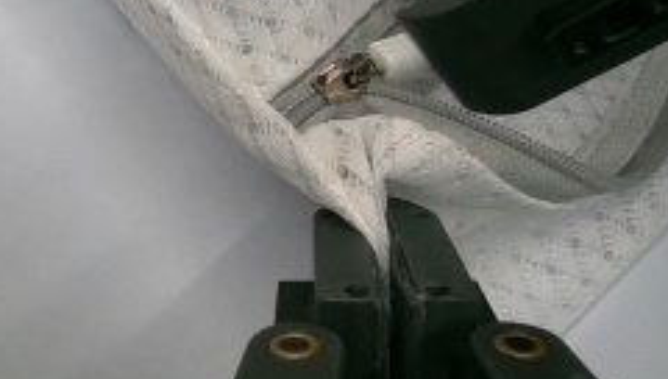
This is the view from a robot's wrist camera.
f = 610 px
Query: Assess if the brass slider at (343,79) is at a larger distance from the camera than the spot at (393,218). Reply YES or NO.
Result: YES.
Query: In this picture, how far from the camera is the spot at (346,98)? Give it in centimetres. Tell me briefly.
Result: The spot at (346,98) sits about 10.7 cm away.
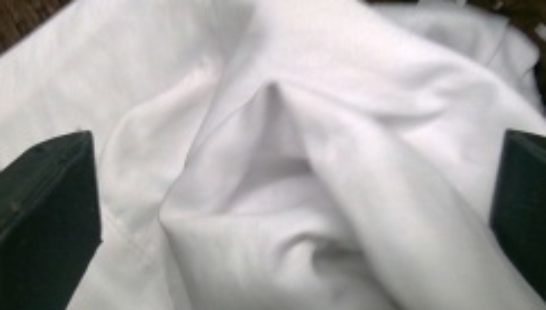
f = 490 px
Query: In this picture, how far from the camera is the spot at (104,84)? Give it in centimetres. Tell me briefly.
Result: The spot at (104,84) sits about 18.6 cm away.
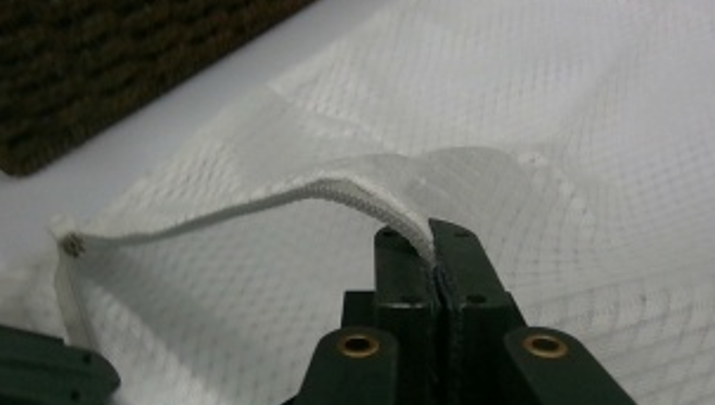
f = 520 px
Query: In this picture, how far from the camera is the spot at (361,72)? Give it in centimetres. Tell me briefly.
Result: The spot at (361,72) sits about 26.9 cm away.
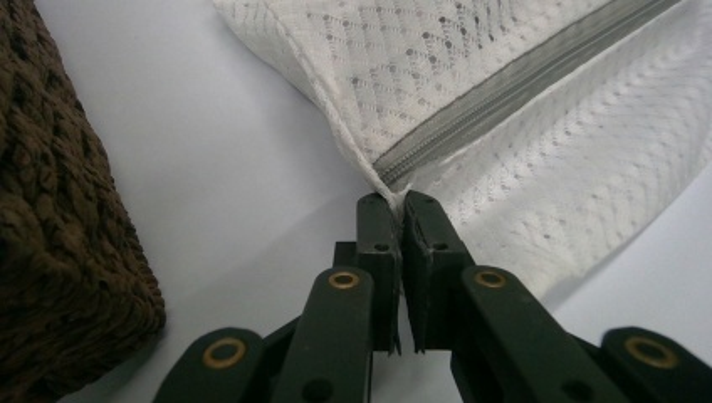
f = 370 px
Query: In this picture, how far from the camera is the grey zipper at (513,93)? Give it in centimetres. Tell me briefly.
Result: The grey zipper at (513,93) sits about 12.1 cm away.
